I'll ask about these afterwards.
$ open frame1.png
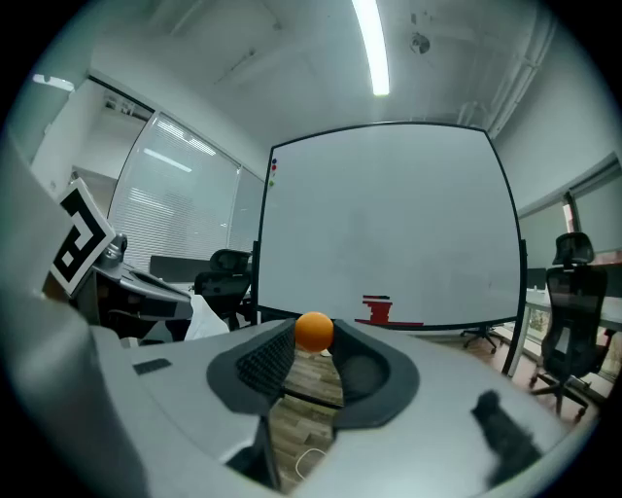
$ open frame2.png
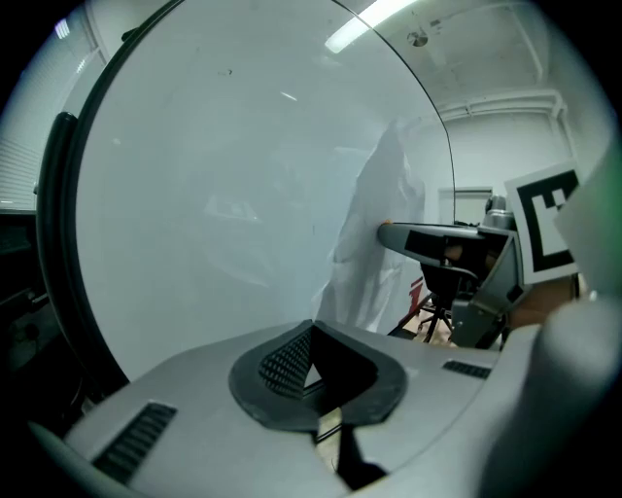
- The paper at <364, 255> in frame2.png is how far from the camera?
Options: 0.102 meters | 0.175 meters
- 0.175 meters
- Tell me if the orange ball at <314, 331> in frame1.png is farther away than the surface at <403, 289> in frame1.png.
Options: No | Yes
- No
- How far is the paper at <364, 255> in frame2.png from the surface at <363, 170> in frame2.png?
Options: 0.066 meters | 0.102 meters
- 0.102 meters
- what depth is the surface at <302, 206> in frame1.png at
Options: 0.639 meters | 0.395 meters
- 0.639 meters
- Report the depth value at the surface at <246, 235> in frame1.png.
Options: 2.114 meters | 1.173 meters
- 2.114 meters
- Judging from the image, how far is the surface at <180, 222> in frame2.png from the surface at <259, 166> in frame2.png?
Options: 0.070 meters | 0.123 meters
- 0.070 meters
